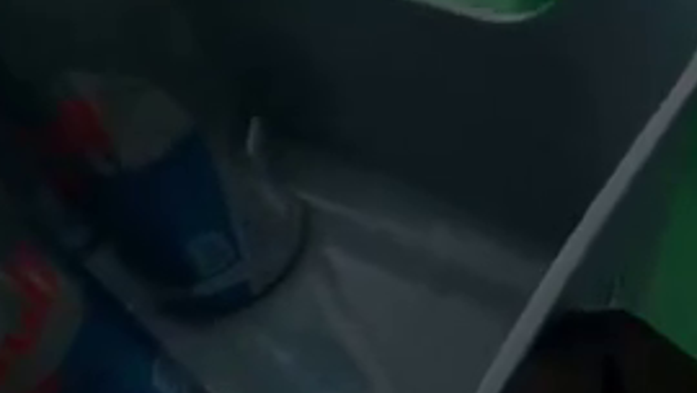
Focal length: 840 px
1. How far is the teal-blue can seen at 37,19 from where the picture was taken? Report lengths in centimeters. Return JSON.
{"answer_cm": 16.6}
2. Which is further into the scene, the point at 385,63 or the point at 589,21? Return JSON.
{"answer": "point at 385,63"}
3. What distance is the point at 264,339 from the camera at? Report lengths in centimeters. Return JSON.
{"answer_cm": 22.7}
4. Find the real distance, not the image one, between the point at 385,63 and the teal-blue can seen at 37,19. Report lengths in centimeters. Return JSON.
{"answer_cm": 8.1}
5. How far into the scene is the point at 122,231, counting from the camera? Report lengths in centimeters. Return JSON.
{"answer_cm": 21.0}
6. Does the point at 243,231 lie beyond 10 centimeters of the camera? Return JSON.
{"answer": true}
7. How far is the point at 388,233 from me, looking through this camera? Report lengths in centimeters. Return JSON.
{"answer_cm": 24.0}
